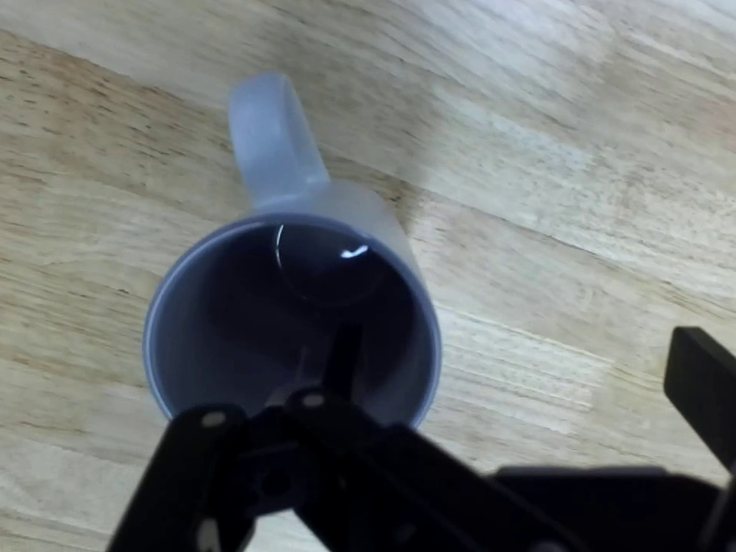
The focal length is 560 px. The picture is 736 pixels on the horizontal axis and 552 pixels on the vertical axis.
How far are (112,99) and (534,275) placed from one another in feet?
0.713

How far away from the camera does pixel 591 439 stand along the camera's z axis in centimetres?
31.5

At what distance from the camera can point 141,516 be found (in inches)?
3.44

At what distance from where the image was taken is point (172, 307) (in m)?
0.169

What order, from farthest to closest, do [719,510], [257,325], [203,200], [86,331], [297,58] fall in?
[86,331] → [203,200] → [297,58] → [257,325] → [719,510]

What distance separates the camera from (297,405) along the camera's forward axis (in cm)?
11.5

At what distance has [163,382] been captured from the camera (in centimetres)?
16.6

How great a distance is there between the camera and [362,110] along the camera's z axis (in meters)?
0.263

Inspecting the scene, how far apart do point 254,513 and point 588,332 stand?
0.746ft

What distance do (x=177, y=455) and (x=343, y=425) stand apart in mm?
29

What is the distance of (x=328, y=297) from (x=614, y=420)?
178 mm

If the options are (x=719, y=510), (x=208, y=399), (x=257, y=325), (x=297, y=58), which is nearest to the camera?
(x=719, y=510)

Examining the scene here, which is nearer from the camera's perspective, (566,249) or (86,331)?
(566,249)

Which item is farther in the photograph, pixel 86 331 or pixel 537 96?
pixel 86 331

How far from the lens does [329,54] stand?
0.256 meters

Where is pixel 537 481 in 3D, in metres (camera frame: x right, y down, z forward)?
(0.029, 0.035, 0.093)

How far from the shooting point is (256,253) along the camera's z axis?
0.263 meters

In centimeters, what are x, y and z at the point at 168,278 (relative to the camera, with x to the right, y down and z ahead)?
(-5.3, 0.1, 15.7)

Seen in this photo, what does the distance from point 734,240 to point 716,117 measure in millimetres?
64

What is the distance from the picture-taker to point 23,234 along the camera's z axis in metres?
0.287

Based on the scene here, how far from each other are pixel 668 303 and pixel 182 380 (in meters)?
0.243

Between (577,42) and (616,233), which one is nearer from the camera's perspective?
(577,42)

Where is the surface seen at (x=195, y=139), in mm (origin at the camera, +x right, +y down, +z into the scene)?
(-80, -64, 270)
